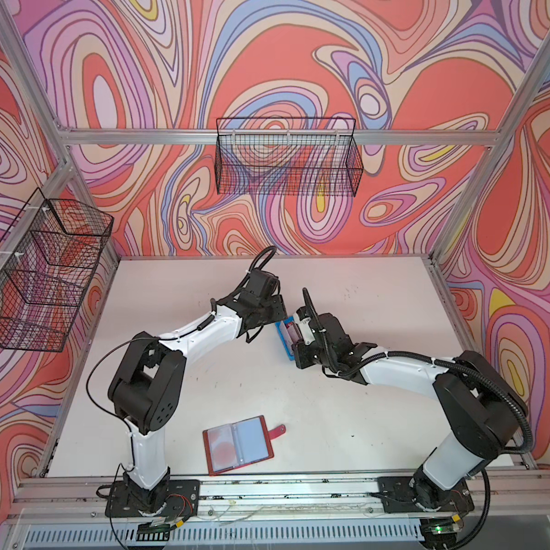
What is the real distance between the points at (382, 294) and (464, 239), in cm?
33.0
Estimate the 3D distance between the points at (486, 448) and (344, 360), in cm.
27.4
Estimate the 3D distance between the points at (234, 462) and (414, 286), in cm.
81.7
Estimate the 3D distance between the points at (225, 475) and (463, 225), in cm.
106.2
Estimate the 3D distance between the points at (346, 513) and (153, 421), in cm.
51.1
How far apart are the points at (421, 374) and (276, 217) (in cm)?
76.9
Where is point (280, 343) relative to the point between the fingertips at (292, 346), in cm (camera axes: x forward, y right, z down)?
5.6, -3.0, -0.1
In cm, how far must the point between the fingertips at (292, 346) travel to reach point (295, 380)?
9.4
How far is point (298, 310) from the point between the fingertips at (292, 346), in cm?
13.3
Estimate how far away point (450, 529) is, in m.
0.71
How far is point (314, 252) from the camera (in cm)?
128.5
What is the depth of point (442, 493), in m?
0.63
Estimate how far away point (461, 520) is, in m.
0.72
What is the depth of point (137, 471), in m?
0.60
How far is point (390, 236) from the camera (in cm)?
123.7
